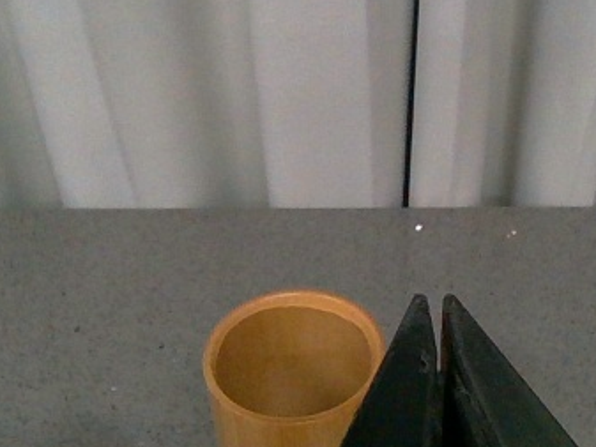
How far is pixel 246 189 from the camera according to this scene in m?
0.692

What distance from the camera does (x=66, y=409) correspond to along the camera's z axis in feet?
1.560

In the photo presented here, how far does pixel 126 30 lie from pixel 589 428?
0.440 metres

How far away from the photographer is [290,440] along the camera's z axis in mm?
295

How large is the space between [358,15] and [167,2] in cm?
15.2

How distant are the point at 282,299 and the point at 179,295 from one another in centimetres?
22.3

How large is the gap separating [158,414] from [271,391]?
126mm

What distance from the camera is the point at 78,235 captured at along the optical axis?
63.0 cm

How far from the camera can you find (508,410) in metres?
0.076

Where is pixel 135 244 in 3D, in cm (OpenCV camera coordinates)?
(-13.7, 1.7, 61.6)

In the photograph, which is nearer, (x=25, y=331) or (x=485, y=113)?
(x=25, y=331)

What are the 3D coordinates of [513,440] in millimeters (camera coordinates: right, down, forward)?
(22, 22, 71)

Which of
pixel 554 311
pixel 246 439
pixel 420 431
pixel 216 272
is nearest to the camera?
pixel 420 431

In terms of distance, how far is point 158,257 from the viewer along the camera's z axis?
0.601 m

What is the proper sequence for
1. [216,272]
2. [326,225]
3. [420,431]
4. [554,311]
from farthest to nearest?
1. [326,225]
2. [216,272]
3. [554,311]
4. [420,431]

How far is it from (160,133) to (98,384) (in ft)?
0.736

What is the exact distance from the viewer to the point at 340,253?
59.2 centimetres

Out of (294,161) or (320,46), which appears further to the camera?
(294,161)

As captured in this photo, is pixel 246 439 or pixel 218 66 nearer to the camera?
pixel 246 439

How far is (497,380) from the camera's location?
80 millimetres

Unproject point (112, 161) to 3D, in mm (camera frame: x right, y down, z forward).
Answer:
(-162, -56, 632)

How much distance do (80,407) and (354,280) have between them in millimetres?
216

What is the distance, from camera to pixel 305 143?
2.016 feet
